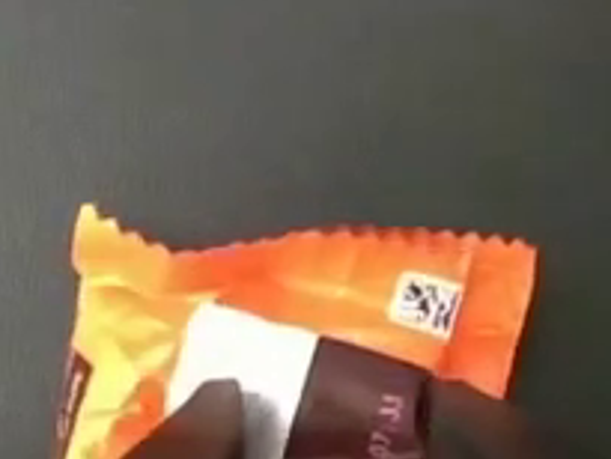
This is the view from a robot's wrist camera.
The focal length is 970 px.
**Which of the spot at pixel (144, 93) and the orange packet seen at (296, 335) is the camera farther from?**
the spot at pixel (144, 93)

**farther from camera: the spot at pixel (353, 245) or the spot at pixel (451, 129)?**
the spot at pixel (451, 129)

**From the camera, how far is the spot at pixel (222, 195)?**
12.6 cm

**How much is the distance from the spot at pixel (371, 335) to the orange packet seen at (296, 335)?**
0.9 cm

